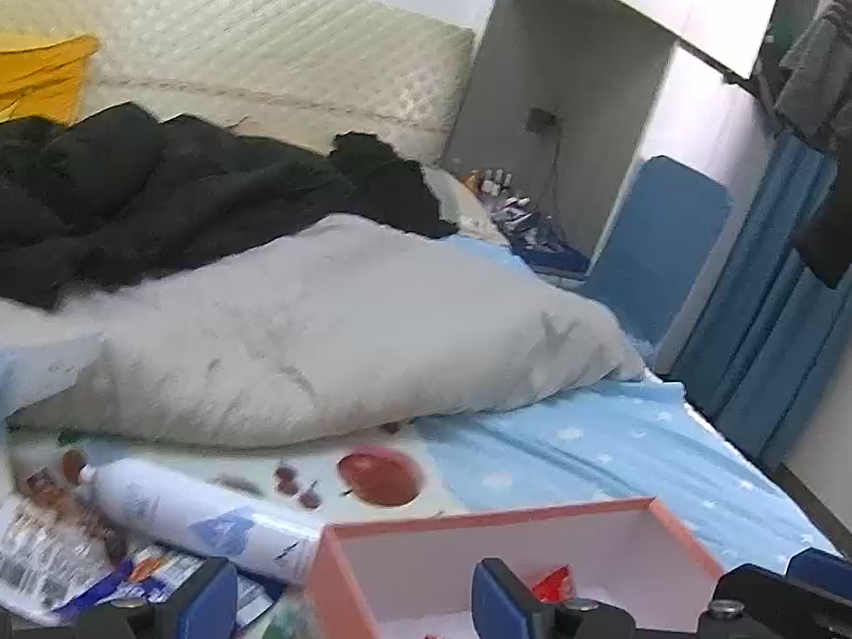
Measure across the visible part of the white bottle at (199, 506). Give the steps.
Physical size: about 5.7 cm
Opposite edges: (185, 549), (208, 483)
Apparent size = sqrt((208 - 185)^2 + (549 - 483)^2) = 70 px
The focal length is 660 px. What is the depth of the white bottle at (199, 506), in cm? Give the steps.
Distance = focal length * physical size / apparent size = 660 * 5.7 / 70 = 53.7 cm
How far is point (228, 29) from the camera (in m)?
1.609
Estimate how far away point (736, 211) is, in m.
2.140
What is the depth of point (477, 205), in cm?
173.6
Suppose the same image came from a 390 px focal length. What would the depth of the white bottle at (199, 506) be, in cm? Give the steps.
Distance = focal length * physical size / apparent size = 390 * 5.7 / 70 = 31.8 cm
